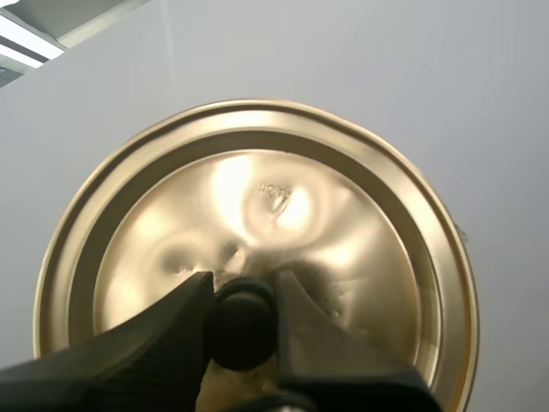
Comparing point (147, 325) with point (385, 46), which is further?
point (385, 46)

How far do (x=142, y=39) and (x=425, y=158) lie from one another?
0.281m

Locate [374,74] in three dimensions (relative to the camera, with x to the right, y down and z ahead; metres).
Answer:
(0.086, -0.119, 0.303)

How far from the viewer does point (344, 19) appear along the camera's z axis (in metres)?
0.309

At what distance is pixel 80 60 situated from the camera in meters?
0.306

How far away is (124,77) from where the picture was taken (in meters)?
0.304

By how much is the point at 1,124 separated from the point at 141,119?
0.131 metres

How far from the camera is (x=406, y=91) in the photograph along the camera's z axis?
0.301 meters

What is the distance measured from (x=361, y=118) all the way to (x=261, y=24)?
12.9cm

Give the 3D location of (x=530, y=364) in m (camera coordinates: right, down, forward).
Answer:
(0.248, 0.158, 0.328)

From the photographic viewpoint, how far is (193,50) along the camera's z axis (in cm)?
30.6

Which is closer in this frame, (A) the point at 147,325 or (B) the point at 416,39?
(A) the point at 147,325

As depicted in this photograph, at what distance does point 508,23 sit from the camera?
305 mm

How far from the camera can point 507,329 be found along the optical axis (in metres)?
0.342

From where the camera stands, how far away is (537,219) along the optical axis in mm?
295

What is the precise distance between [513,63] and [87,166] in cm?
39.8

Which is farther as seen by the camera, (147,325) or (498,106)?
(498,106)

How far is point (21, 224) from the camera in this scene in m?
0.292

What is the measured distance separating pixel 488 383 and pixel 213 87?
0.396 metres

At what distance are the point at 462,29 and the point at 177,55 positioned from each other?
0.870 feet

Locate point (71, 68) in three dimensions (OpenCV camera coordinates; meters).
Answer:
(-0.194, -0.127, 0.306)
